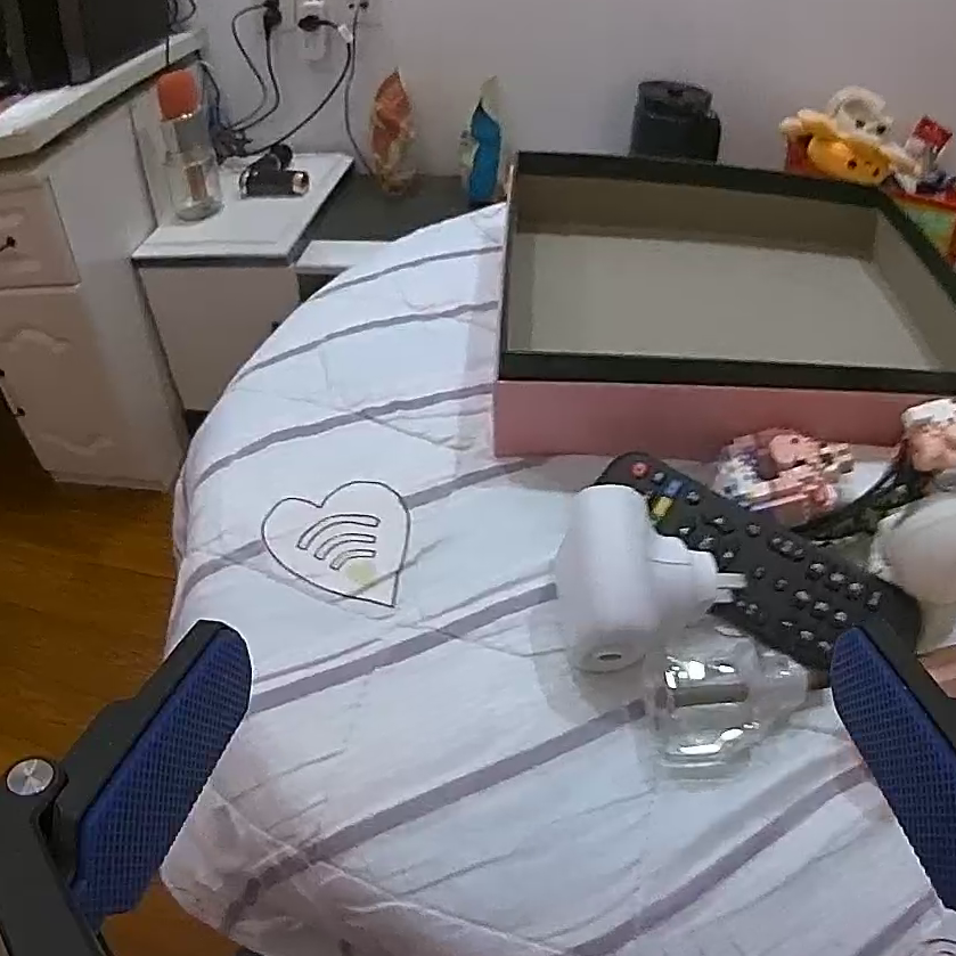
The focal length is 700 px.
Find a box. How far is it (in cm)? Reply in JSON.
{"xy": [680, 309], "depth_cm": 42.0}
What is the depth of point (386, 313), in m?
0.40
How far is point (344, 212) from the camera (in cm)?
115.9
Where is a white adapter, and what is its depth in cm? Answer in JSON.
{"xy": [630, 587], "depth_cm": 22.7}
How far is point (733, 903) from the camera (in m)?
0.18
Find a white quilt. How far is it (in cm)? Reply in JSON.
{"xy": [427, 802], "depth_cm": 20.6}
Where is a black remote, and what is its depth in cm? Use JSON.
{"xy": [801, 597], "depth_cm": 25.6}
